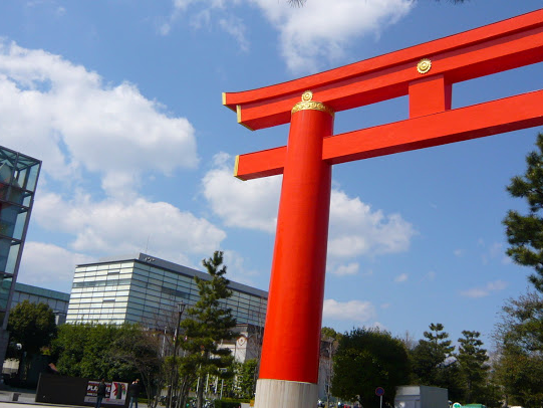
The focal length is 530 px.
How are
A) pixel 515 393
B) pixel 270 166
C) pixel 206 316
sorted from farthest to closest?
pixel 206 316 → pixel 515 393 → pixel 270 166

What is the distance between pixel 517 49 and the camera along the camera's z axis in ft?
37.8

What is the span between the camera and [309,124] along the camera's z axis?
45.0 feet

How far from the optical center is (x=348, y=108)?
14241 millimetres

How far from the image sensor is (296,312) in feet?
39.3

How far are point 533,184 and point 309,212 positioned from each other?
5254 millimetres

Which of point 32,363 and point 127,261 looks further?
point 127,261

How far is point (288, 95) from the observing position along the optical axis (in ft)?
47.9

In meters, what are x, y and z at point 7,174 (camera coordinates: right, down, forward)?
(-14.29, -1.61, 29.20)

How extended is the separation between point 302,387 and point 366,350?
9531 mm

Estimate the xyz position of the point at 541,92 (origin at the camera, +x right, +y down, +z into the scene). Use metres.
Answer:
(5.68, -2.33, 10.89)

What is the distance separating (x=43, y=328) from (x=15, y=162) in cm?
1376

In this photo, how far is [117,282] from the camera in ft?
190

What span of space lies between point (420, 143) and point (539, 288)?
4.71 m

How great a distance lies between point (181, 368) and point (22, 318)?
71.3 feet

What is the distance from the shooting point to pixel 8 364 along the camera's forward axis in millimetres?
52775

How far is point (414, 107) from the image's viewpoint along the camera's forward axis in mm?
12523

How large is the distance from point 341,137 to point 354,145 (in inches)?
17.9

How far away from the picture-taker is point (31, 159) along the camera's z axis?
30258 millimetres

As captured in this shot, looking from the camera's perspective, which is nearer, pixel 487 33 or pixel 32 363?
pixel 487 33

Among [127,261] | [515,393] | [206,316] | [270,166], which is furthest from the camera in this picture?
[127,261]

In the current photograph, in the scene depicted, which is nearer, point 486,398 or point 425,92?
point 425,92

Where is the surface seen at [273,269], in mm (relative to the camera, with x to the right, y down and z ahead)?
(54, 1596, 12820)
